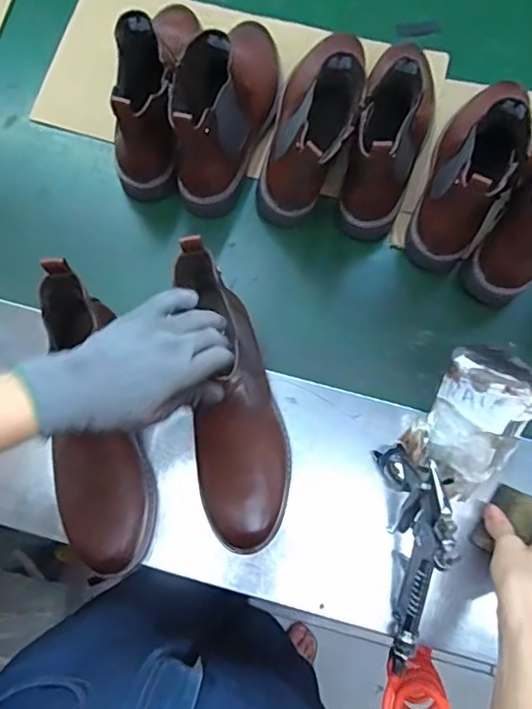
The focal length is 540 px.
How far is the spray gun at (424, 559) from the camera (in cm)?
50.5
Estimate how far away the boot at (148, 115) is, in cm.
65.1
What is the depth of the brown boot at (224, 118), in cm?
65.0
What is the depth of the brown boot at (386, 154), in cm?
63.0
